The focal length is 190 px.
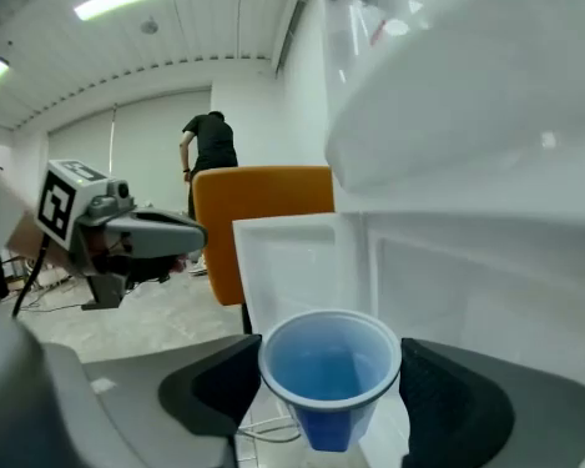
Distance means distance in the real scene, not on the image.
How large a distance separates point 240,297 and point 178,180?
282.5 centimetres

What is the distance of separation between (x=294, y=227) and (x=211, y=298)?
0.892 meters

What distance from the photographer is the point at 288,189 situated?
0.542m

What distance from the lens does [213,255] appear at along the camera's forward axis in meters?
0.537

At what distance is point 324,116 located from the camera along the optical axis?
1.225 metres

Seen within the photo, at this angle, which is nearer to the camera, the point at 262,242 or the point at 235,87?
the point at 262,242

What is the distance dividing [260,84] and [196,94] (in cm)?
103.9

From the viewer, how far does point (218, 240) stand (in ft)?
1.746

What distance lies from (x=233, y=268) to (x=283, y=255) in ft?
0.799

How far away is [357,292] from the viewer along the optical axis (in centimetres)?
25.1

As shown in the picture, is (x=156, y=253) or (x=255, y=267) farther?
(x=255, y=267)

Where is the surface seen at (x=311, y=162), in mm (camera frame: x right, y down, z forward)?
(151, -625, 1610)

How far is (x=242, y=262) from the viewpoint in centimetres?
43.5

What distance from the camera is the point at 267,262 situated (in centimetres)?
40.9

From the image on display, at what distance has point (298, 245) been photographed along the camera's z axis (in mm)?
338

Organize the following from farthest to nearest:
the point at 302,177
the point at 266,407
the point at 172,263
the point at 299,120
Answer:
the point at 299,120, the point at 302,177, the point at 266,407, the point at 172,263

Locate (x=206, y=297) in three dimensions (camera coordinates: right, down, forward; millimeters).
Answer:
(-498, 351, 1027)
